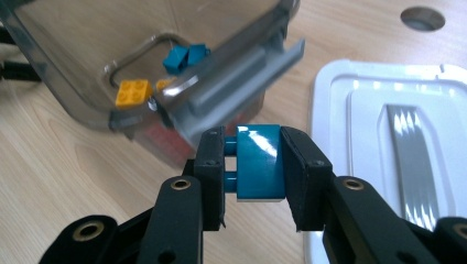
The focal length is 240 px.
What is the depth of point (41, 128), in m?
0.28
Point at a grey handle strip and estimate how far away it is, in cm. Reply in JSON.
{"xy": [417, 189], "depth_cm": 19.6}
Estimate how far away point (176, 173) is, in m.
0.24
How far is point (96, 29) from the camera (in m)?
0.29
